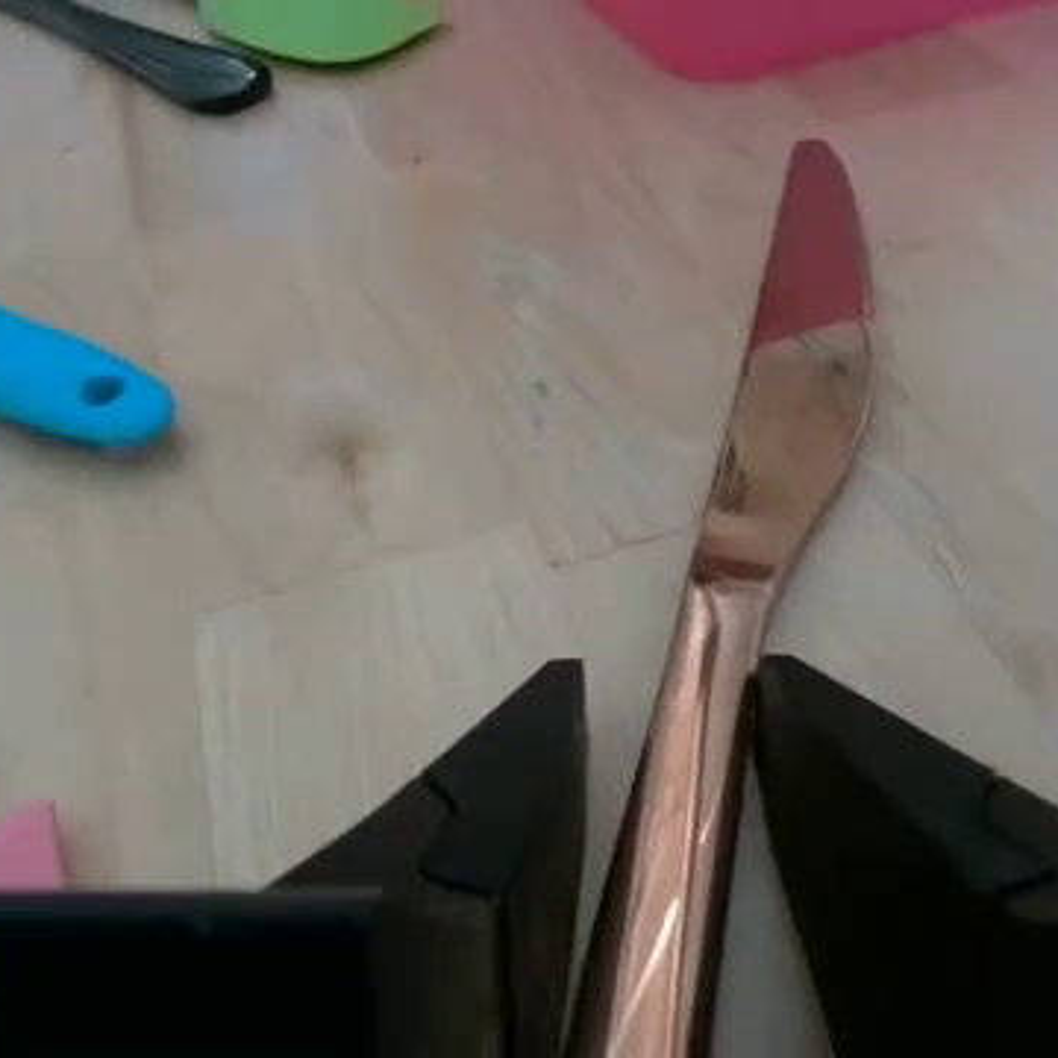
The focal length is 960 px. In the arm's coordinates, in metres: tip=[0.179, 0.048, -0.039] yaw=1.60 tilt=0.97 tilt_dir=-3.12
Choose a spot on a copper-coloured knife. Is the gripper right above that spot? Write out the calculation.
Copper-coloured knife: pixel (800, 401)
Going straight down, the gripper lands at: (666, 695)
Gap right in the picture ≈ 0.020 m
Gap up in the picture ≈ 0.041 m
Picture right, in the arm's axes = (cos(yaw), sin(yaw)) = (cos(1.60), sin(1.60)) = (-0.029, 1.000)
Picture up, in the arm's axes = (-sin(yaw), cos(yaw)) = (-1.000, -0.029)
Move = gap right × picture right + gap up × picture up = 0.020 × (-0.029, 1.000) + 0.041 × (-1.000, -0.029) = (-0.042, 0.019) m
Goal = tip + move = (0.179, 0.048) + (-0.042, 0.019) = (0.137, 0.067) m
Length of the move = √((-0.042)² + 0.019²) = 0.046 m
Lined up (within 0.02 m)? 0.046 ≥ 0.02, so no
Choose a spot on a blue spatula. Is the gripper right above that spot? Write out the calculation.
Blue spatula: pixel (4, 362)
Going straight down, the gripper lands at: (666, 695)
Gap right in the picture ≈ -0.087 m
Gap up in the picture ≈ 0.043 m
Picture right, in the arm's axes = (cos(yaw), sin(yaw)) = (cos(1.60), sin(1.60)) = (-0.029, 1.000)
Picture up, in the arm's axes = (-sin(yaw), cos(yaw)) = (-1.000, -0.029)
Move = gap right × picture right + gap up × picture up = -0.087 × (-0.029, 1.000) + 0.043 × (-1.000, -0.029) = (-0.040, -0.088) m
Goal = tip + move = (0.179, 0.048) + (-0.040, -0.088) = (0.139, -0.040) m
Length of the move = √((-0.040)² + (-0.088)²) = 0.097 m
Lined up (within 0.02 m)? 0.097 ≥ 0.02, so no
